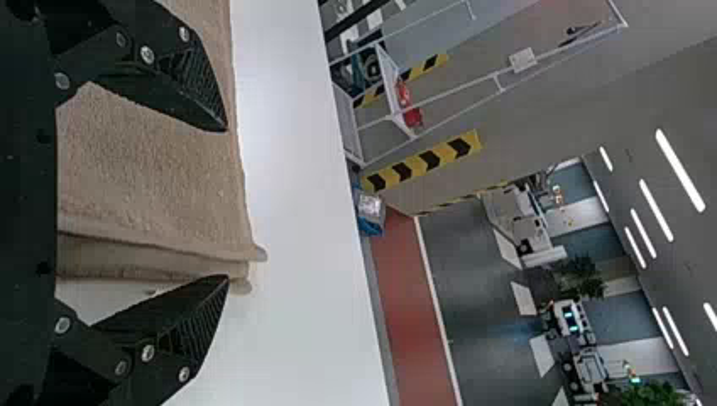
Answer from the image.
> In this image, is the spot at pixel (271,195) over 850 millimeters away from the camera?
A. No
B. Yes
A. No
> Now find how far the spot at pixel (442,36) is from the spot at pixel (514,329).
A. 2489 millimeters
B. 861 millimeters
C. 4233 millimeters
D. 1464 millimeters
C. 4233 millimeters
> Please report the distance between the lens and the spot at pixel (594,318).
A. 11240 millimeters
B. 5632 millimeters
A. 11240 millimeters
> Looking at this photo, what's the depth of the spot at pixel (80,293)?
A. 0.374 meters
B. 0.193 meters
B. 0.193 meters
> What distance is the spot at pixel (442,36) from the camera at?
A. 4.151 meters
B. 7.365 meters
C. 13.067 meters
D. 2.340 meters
D. 2.340 meters
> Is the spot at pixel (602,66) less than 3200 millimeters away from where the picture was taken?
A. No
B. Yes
B. Yes
